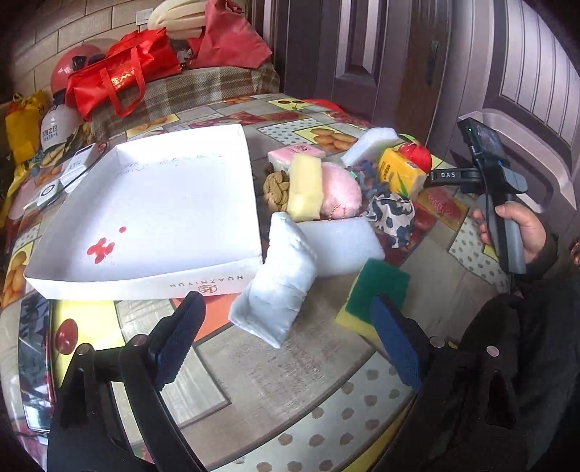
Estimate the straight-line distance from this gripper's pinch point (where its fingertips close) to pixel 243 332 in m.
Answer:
0.053

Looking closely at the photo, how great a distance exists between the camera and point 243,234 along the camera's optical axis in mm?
217

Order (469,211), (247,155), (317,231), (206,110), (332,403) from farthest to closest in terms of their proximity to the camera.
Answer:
(206,110), (469,211), (247,155), (317,231), (332,403)

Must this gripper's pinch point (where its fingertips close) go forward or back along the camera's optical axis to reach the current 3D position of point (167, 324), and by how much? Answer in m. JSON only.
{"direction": "back", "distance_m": 0.054}

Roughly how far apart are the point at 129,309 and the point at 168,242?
0.261 feet

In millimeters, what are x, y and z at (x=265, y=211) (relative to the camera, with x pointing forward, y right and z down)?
(247, -24, -29)

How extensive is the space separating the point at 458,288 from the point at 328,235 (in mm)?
157

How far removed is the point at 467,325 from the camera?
0.151 metres

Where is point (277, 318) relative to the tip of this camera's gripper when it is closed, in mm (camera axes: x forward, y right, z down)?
(17, -7, 21)

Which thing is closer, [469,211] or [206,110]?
[469,211]

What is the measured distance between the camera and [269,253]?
0.525 ft

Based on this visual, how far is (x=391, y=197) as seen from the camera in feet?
0.712

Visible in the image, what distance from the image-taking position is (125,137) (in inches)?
17.37

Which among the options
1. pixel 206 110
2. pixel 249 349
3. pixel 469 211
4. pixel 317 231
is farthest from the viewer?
pixel 206 110

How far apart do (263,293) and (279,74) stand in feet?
3.174

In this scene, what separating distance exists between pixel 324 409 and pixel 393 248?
17.0cm

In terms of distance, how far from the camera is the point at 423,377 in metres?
0.054

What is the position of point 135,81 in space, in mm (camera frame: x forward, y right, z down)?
(444, -471, -485)

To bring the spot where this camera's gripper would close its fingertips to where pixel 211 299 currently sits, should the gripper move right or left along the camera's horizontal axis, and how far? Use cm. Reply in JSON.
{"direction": "left", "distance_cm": 6.1}

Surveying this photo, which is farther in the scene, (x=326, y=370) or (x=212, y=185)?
(x=212, y=185)

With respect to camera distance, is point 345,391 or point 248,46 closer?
point 345,391

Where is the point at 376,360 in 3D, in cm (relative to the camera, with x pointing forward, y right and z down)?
(13.8, 6.6, 9.1)

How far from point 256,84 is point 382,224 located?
772mm

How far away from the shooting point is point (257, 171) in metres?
0.311

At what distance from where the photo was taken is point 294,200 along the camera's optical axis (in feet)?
0.676

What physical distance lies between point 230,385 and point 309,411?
56 millimetres

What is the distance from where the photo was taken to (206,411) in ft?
0.354
